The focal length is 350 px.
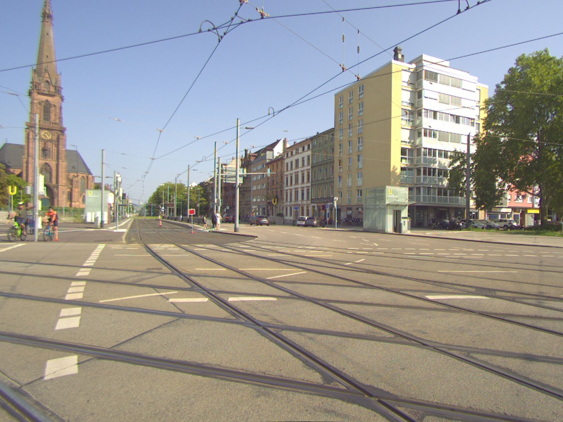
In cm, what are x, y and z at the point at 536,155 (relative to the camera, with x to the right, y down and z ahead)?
(2867, -606, 3714)

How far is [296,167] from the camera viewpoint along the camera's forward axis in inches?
3017

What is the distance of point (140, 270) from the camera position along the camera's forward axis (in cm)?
885

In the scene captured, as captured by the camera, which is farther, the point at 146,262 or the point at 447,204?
the point at 447,204

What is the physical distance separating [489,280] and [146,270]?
821 centimetres

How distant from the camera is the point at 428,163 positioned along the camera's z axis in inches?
1936

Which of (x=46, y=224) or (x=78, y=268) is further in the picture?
(x=46, y=224)

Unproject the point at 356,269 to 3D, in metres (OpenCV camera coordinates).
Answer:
(2.02, 1.52, 9.16)

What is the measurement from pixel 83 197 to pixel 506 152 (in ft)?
175

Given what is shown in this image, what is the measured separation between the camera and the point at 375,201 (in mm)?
32967

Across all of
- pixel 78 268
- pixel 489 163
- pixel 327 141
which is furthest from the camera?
pixel 327 141

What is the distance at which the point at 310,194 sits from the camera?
70593 mm

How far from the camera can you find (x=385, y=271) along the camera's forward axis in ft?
29.3

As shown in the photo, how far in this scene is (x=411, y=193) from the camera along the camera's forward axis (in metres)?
49.8

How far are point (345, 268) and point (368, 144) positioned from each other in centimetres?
4619

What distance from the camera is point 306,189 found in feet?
239

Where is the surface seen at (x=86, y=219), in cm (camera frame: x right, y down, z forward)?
(-2432, 109, 4522)

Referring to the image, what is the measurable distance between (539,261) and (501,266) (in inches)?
84.1

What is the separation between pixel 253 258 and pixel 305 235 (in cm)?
1178

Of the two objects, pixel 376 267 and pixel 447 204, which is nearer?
pixel 376 267

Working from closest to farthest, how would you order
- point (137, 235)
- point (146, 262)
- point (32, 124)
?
point (146, 262) < point (137, 235) < point (32, 124)

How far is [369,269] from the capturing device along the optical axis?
9.16 metres

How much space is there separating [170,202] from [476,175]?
61223mm
